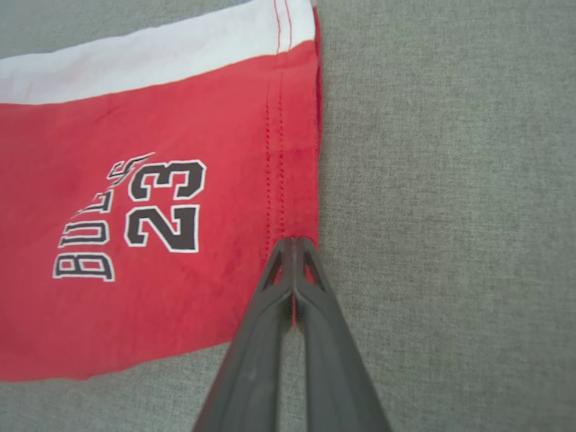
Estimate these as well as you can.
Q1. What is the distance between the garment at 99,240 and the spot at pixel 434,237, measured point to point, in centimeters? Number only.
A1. 12.2

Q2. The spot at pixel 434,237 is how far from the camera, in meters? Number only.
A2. 0.102

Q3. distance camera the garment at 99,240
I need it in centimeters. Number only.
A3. 11.2

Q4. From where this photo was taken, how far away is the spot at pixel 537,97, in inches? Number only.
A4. 4.1

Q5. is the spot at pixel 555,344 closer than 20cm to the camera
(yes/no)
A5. Yes

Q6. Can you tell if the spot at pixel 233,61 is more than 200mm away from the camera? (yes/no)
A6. No

